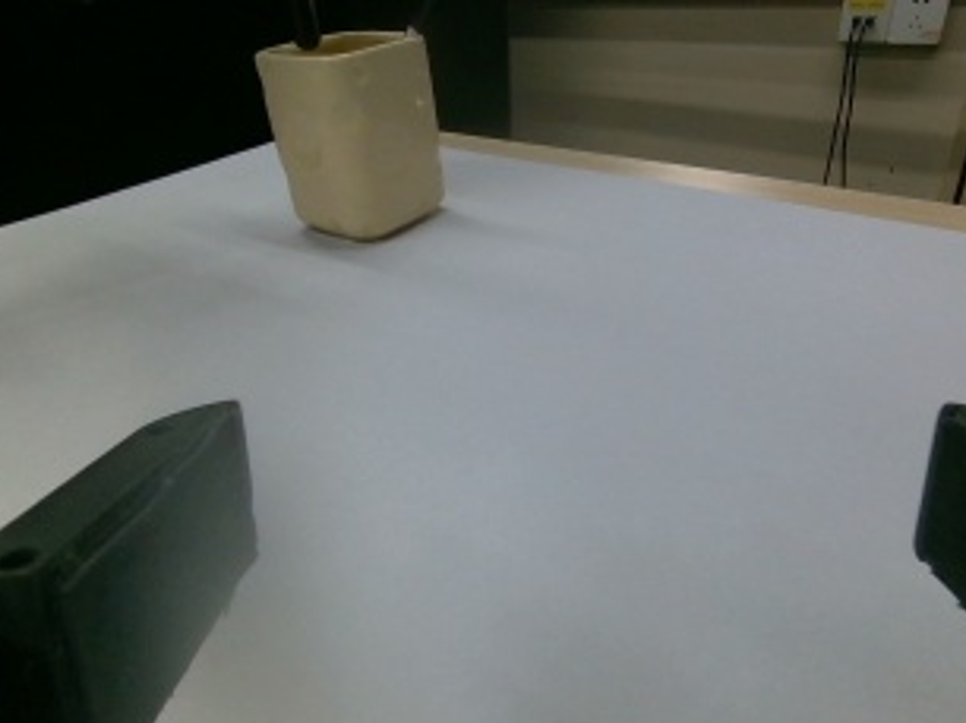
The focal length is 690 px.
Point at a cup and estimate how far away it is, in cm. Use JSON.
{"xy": [351, 108], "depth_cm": 38.0}
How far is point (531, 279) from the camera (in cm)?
36.6
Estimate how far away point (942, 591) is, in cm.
18.6
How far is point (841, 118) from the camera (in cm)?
134.3
